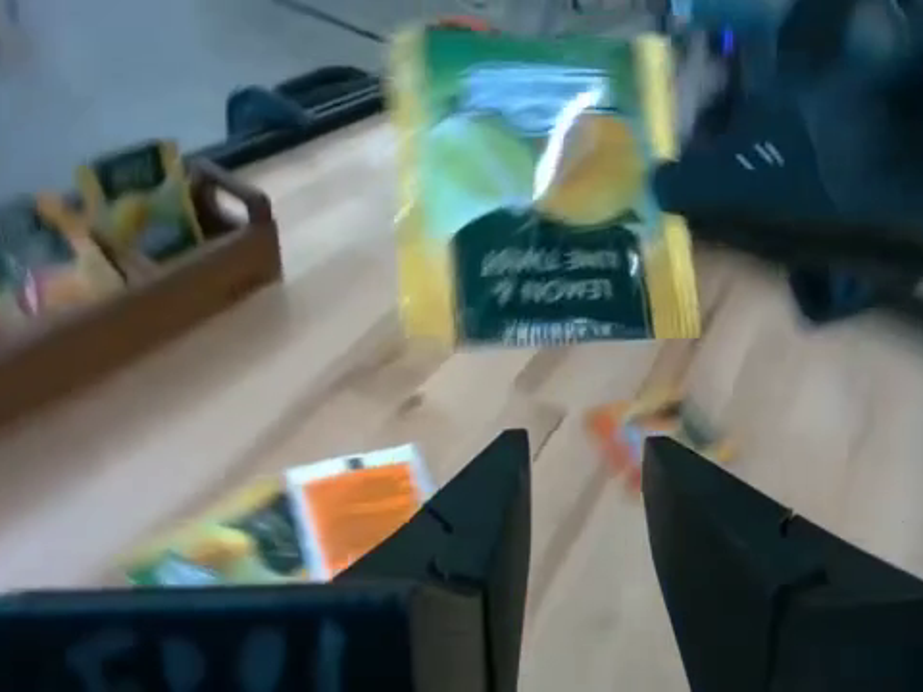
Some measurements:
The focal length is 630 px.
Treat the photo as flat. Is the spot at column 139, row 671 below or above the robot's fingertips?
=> In the photo, the spot at column 139, row 671 is below the robot's fingertips.
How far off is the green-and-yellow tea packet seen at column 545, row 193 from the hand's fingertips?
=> Estimated at 6.3 cm.
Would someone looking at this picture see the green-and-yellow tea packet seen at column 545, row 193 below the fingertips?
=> No.
